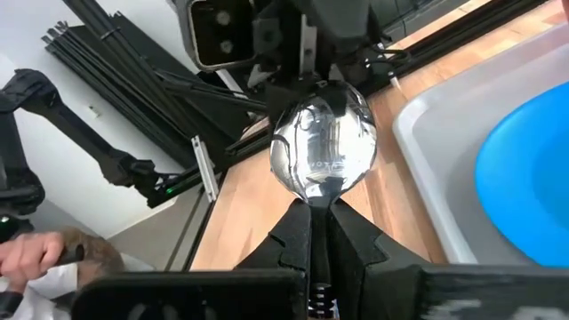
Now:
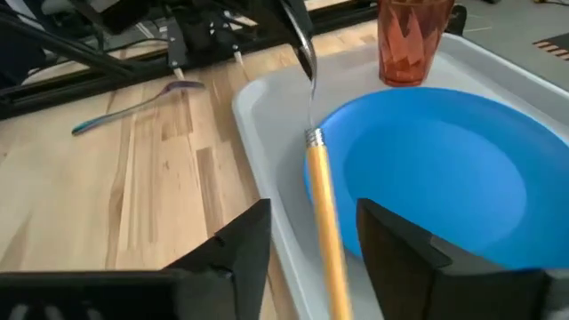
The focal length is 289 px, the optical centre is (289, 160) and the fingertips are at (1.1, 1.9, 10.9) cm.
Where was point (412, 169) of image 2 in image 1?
out of view
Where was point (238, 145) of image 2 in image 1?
[402, 163]
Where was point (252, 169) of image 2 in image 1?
[416, 182]
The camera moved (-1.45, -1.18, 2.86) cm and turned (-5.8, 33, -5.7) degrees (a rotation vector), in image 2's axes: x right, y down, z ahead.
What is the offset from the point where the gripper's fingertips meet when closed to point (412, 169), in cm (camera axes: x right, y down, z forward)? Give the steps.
In image 1: out of view, so can't triangulate
Estimated depth ≈ 29.4 cm
Right of the camera = (x − centre x) × depth / focal length = (412 − 289) × 29.4 / 289 = 12.5 cm
Down from the camera = (y − centre y) × depth / focal length = (169 − 160) × 29.4 / 289 = 0.9 cm
From the fingertips = (right, down, depth) − fingertips = (12.5, 0.9, 29.4) − (1.1, 1.9, 10.9) = (11.4, -1.0, 18.5) cm
Between the fingers? no
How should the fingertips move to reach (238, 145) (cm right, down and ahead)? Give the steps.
In image 1: (402, 163)
Lens distortion: small
Corrected for the turn = (402, 163) rotated by (5.8, -33, 5.7) degrees = (230, 136)
Shift in y = 136 − 145 = -9 px, too small to triangulate
Estimated depth ≈ 35.5 cm
Right of the camera = (x − centre x) × depth / focal length = (238 − 289) × 35.5 / 289 = -6.3 cm
Down from the camera = (y − centre y) × depth / focal length = (145 − 160) × 35.5 / 289 = -1.8 cm
From the fingertips = (right, down, depth) − fingertips = (-6.3, -1.8, 35.5) − (1.1, 1.9, 10.9) = (-7.4, -3.7, 24.6) cm
Between the fingers? no
